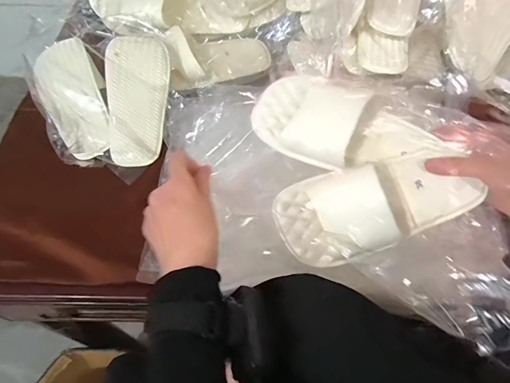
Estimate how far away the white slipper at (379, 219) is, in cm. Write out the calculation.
Opposite edges: (289, 251), (478, 179)
Physical size across the line of sight ≈ 20.9 cm
Apparent size = √((478 - 289)² + (251 - 179)²) = 202 px
Focal length ≈ 350 px
Depth = focal length × physical size / apparent size = 350 × 20.9 / 202 = 36.2 cm
